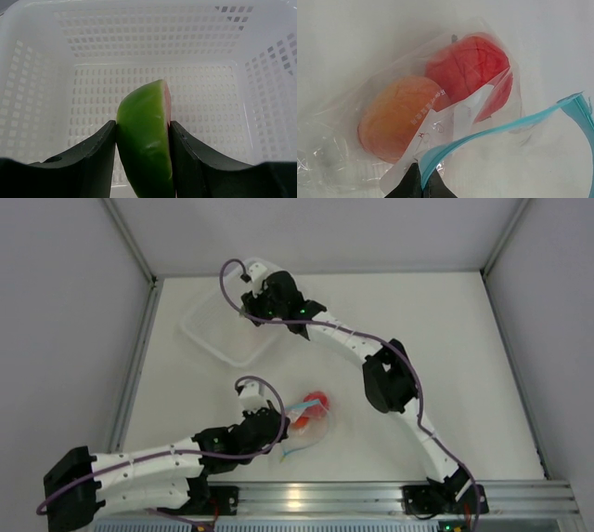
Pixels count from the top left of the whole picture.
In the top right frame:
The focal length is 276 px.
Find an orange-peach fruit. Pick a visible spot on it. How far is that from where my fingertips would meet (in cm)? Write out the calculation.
Where the fingertips would meet: at (422, 170), depth ~ 14.9 cm
Orange-peach fruit: at (397, 116), depth ~ 18.2 cm
Forward = object depth - fingertip depth = 18.2 - 14.9 = 3.3 cm
Right of the fingertips ~ -1.7 cm
Down from the fingertips ~ -3.1 cm
Straight-line distance = sqrt(forward**2 + right**2 + down**2) = sqrt(3.3**2 + (-1.7)**2 + (-3.1)**2) = 4.8 cm
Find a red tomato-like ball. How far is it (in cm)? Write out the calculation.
Pixel: (468, 68)
Edge pixels: (448, 46), (504, 103)
Size in pixels = sqrt((504 - 448)**2 + (103 - 46)**2) = 80 px
Actual size ~ 6.3 cm
Distance from the camera = focal length * actual size / size in pixels = 276 * 6.3 / 80 = 21.7 cm
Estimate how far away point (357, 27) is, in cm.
21.3
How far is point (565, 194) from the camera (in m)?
0.335
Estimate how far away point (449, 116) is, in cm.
16.8
